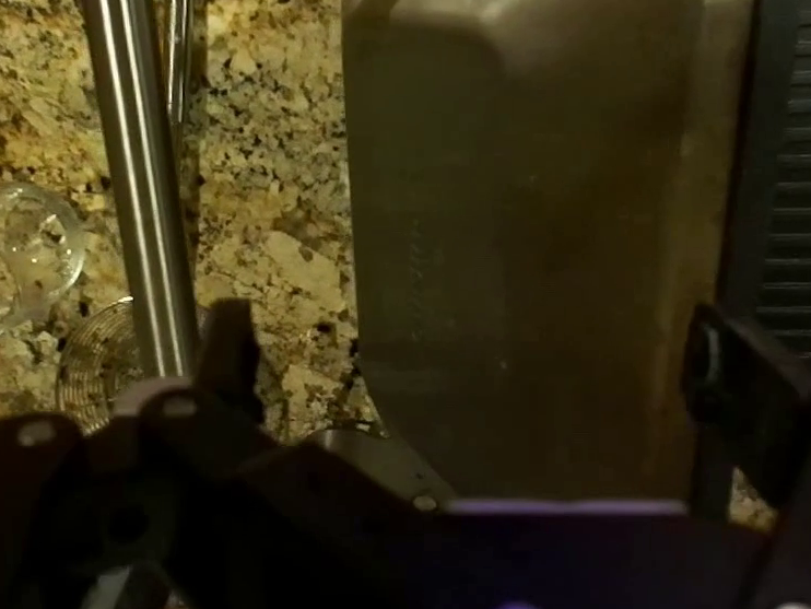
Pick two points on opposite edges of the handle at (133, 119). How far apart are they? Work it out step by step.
True span ≈ 1.8 cm
Edges: (102, 124), (167, 115)
Span in pixels = √((167 - 102)² + (124 - 115)²) = 66 px
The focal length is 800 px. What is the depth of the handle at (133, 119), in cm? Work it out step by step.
Distance from the camera = focal length · true span / span in pixels = 800 · 1.8 / 66 = 21.8 cm
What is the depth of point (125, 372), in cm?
60.4
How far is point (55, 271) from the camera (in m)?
0.570
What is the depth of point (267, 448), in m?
0.101
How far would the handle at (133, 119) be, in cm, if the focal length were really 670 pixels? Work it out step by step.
Distance from the camera = focal length · true span / span in pixels = 670 · 1.8 / 66 = 18.3 cm
